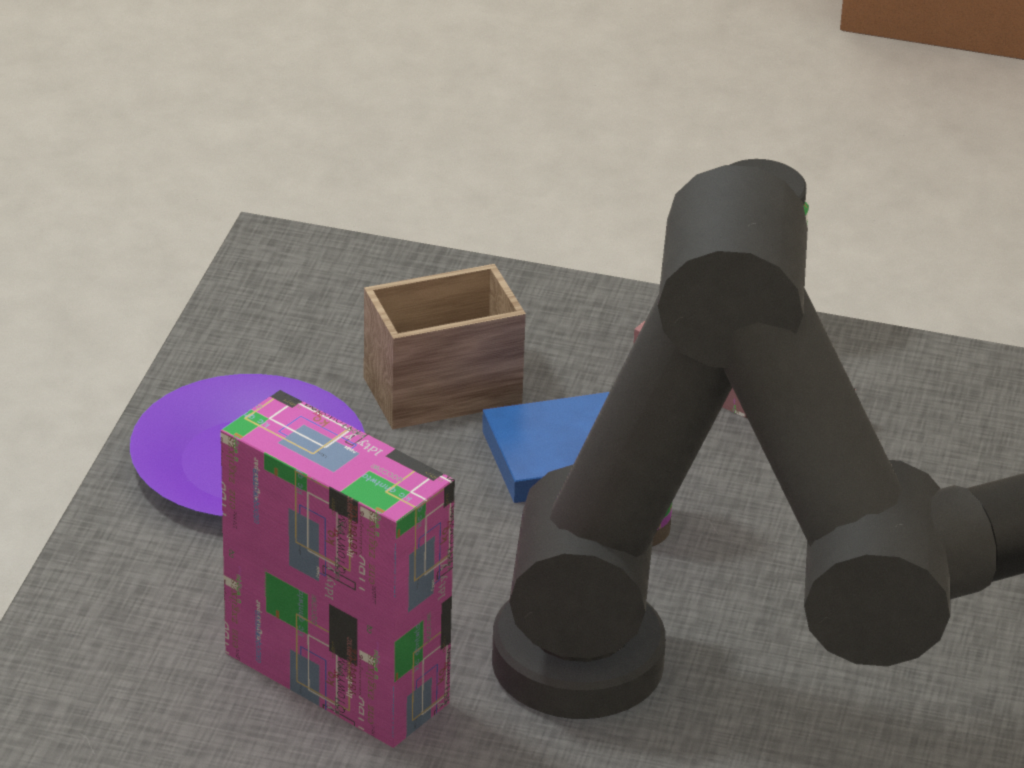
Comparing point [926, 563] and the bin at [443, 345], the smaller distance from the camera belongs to point [926, 563].
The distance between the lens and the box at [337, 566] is 2.60 meters.
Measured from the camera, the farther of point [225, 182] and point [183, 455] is point [225, 182].
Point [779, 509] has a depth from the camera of 2.89 meters.
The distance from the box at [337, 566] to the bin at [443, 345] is 0.37 meters.
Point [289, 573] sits 2.64 meters from the camera.
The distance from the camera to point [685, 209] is 2.51 meters.
